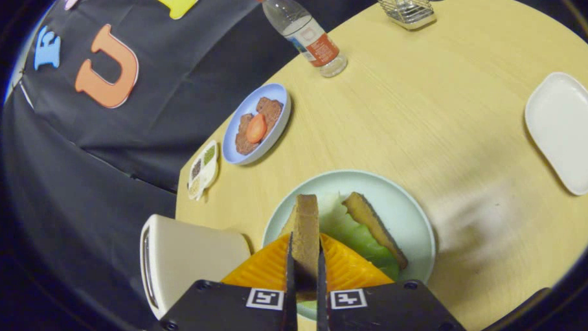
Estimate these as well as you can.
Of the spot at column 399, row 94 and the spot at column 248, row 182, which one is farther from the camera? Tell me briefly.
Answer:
The spot at column 248, row 182 is further.
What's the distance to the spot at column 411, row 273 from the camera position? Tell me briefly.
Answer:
Roughly 13.7 centimeters.
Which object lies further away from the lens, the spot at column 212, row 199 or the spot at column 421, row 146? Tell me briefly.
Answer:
The spot at column 212, row 199, it's more distant.
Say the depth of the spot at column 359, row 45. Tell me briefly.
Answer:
34.2 centimeters or so.
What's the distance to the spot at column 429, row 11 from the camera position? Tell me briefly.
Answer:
I'd estimate 20.0 centimeters.
